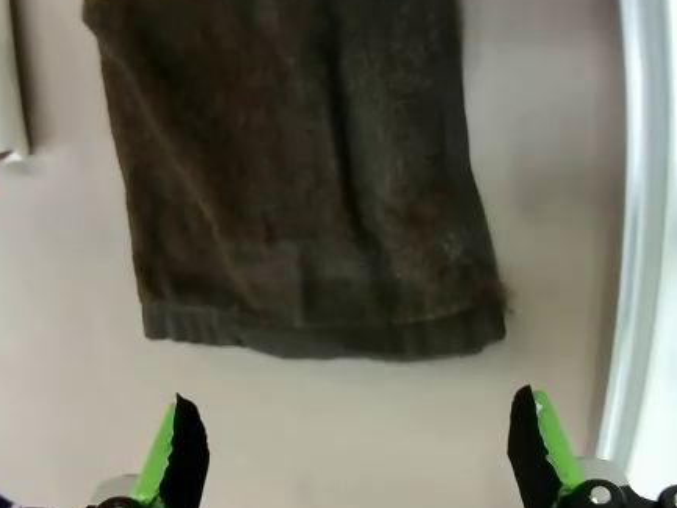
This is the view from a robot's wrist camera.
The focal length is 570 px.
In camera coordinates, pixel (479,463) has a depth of 233 mm.
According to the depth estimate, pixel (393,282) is 201 mm from the camera.
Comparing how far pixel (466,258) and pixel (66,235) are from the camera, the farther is pixel (66,235).
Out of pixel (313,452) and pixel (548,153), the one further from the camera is pixel (313,452).
